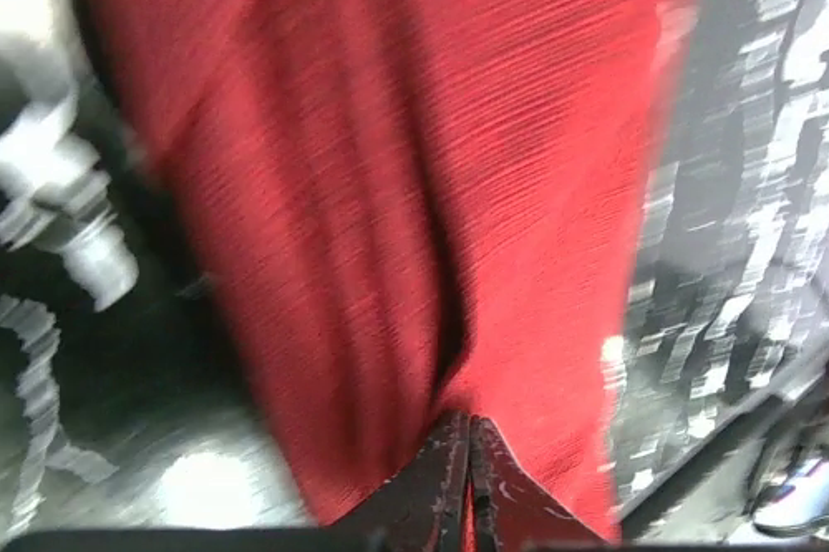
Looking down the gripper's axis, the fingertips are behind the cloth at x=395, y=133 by 1.3 cm.
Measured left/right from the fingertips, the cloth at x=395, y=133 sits 1.2 cm to the left.
